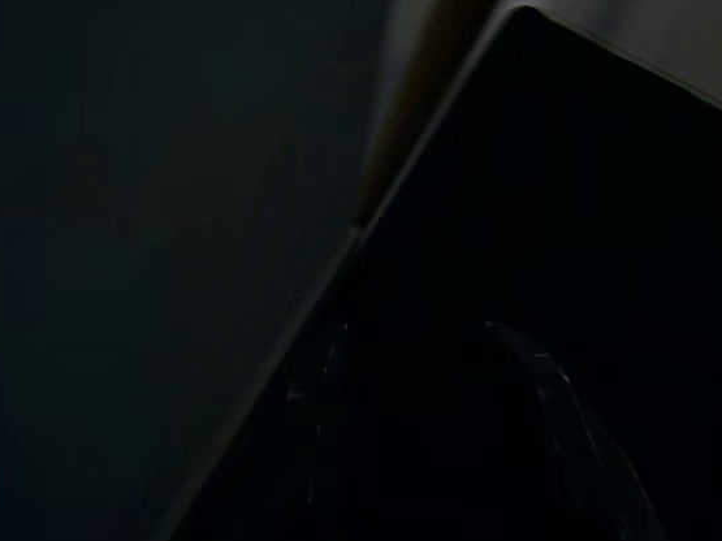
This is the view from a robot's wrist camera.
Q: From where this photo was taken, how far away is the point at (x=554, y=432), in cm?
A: Maybe 7.3 centimetres.
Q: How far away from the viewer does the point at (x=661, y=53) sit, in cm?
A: It's about 96.4 centimetres away.
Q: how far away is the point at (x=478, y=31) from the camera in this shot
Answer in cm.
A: It's about 46.3 centimetres away.
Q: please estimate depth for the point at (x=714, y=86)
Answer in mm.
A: I'd estimate 947 millimetres.
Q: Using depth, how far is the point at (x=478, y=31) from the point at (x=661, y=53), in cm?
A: About 71.4 centimetres apart.
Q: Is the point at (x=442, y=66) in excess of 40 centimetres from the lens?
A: yep
